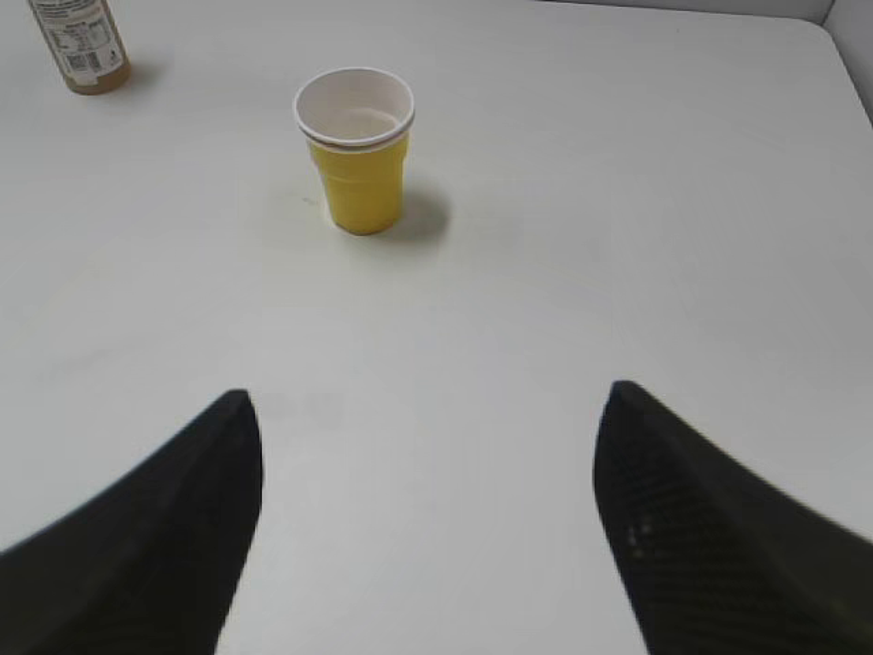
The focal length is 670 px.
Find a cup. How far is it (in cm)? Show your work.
Location: (352, 112)
Edge pixels: (354, 68), (354, 234)
Apparent size = 234 − 68 = 166 px
Physical size ≈ 9.9 cm
Depth = focal length × physical size / apparent size = 670 × 9.9 / 166 = 40.0 cm
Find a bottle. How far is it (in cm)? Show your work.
Location: (79, 33)
Edge pixels: (52, 52), (115, 27)
Apparent size = √((115 − 52)² + (52 − 27)²) = 68 px
Physical size ≈ 4.8 cm
Depth = focal length × physical size / apparent size = 670 × 4.8 / 68 = 47.3 cm
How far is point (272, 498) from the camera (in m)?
0.330
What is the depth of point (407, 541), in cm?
31.8
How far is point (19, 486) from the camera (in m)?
0.332
